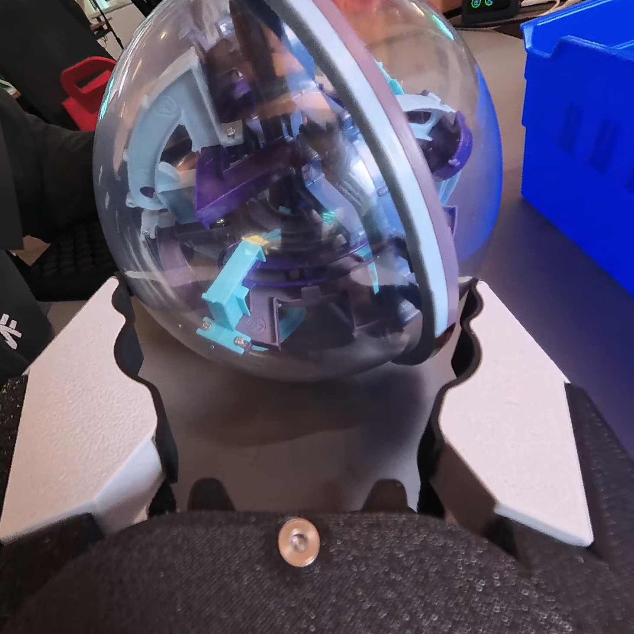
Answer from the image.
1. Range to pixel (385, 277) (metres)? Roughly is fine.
0.10 m
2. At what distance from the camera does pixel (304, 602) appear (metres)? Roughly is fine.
0.05 m
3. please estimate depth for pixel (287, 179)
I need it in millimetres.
94 mm
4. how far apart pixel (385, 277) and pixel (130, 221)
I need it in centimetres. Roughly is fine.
8 cm
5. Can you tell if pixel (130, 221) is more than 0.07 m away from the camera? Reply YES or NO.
YES
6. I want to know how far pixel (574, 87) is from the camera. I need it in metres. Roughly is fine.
0.16 m
